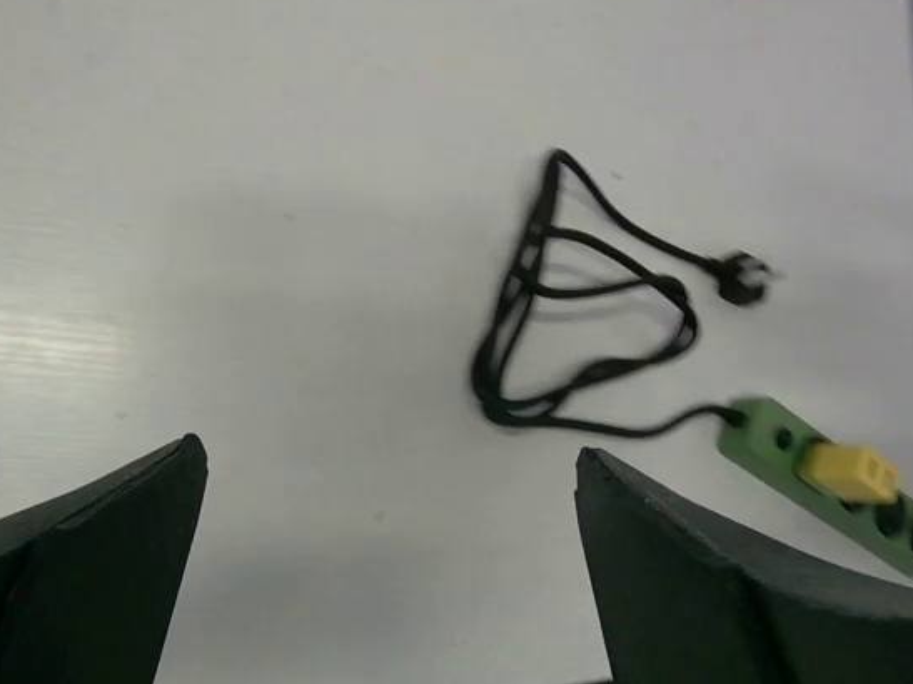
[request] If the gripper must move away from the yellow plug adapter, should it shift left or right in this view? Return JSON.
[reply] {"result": "left"}
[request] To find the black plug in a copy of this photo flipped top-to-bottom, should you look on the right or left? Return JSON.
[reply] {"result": "right"}
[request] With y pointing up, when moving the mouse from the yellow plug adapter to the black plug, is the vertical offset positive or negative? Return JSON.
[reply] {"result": "positive"}
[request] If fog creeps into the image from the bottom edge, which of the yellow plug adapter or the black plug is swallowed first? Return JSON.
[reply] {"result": "the yellow plug adapter"}
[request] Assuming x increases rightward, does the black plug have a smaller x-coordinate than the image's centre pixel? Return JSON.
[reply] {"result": "no"}
